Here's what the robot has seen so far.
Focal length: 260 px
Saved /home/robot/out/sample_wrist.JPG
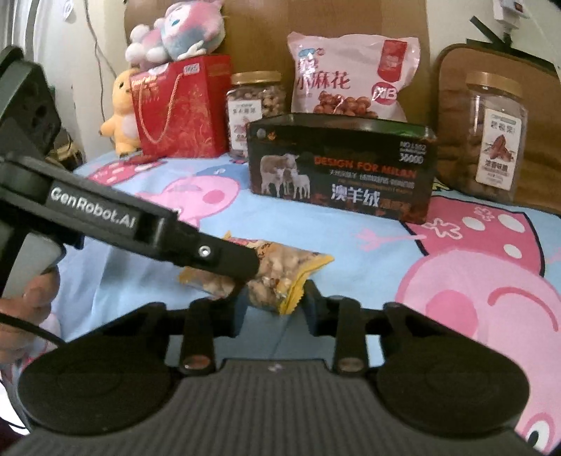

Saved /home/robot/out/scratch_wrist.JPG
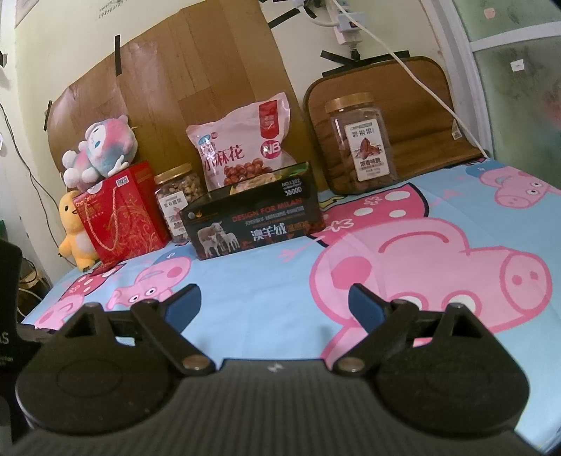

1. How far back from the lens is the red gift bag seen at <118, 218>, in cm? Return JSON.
{"value_cm": 50.9}
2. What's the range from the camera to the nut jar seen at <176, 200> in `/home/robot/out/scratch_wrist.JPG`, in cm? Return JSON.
{"value_cm": 50.0}
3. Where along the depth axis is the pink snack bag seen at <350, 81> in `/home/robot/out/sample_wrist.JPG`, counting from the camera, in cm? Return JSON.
{"value_cm": 35.3}
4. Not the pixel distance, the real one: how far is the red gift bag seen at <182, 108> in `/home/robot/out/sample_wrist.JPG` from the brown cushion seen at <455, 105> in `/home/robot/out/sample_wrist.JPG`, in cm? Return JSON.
{"value_cm": 48.9}
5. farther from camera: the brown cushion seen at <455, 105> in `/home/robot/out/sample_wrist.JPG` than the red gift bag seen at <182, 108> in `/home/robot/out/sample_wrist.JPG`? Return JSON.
{"value": false}
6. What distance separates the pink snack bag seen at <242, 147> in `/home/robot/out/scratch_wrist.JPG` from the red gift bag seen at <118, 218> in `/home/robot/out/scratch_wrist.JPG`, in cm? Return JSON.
{"value_cm": 31.6}
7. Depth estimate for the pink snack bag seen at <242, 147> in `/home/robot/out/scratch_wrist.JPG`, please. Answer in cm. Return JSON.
{"value_cm": 51.1}
